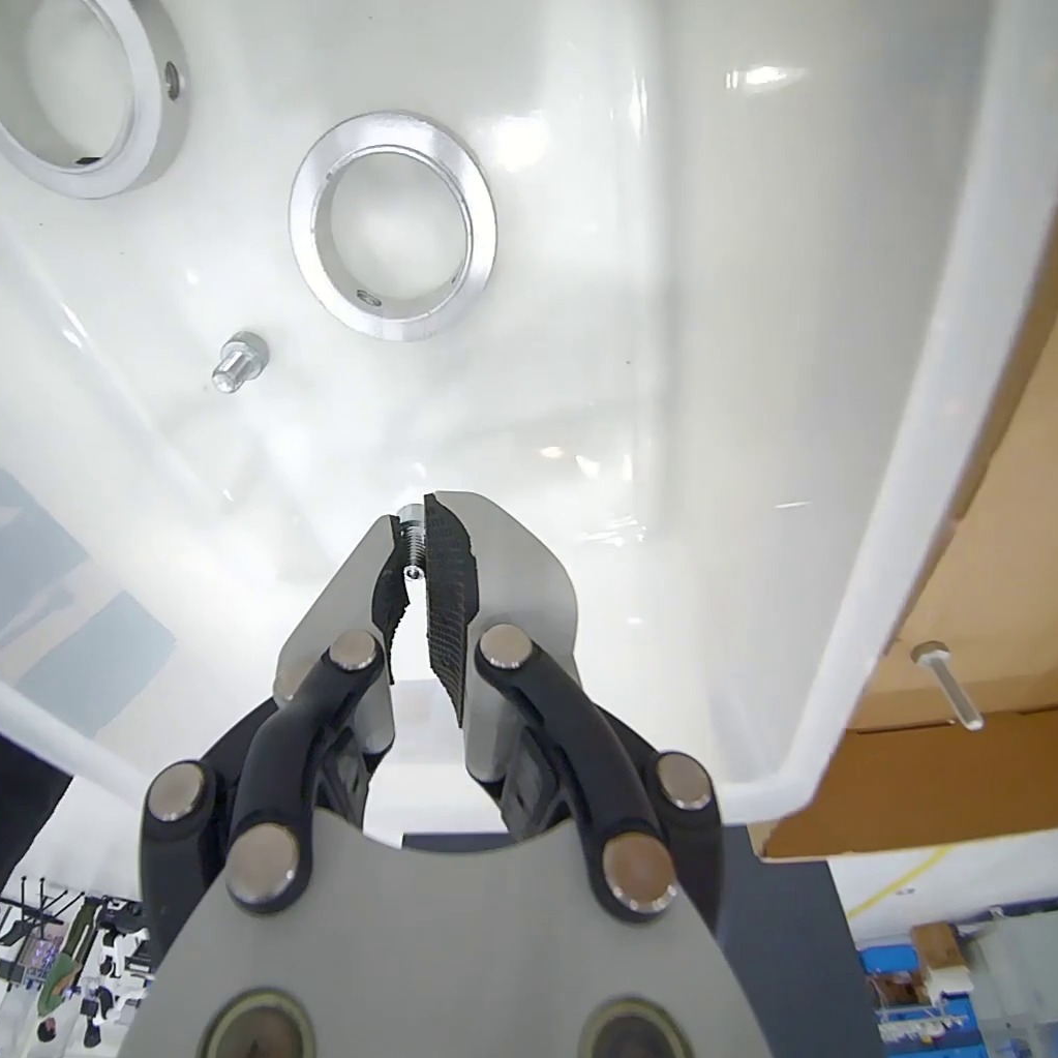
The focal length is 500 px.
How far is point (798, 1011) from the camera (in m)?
0.632
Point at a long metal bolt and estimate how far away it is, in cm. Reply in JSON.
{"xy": [946, 687], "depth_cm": 21.5}
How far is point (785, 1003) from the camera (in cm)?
64.4
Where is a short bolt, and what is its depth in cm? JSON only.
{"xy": [241, 363], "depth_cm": 14.4}
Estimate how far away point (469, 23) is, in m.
0.100
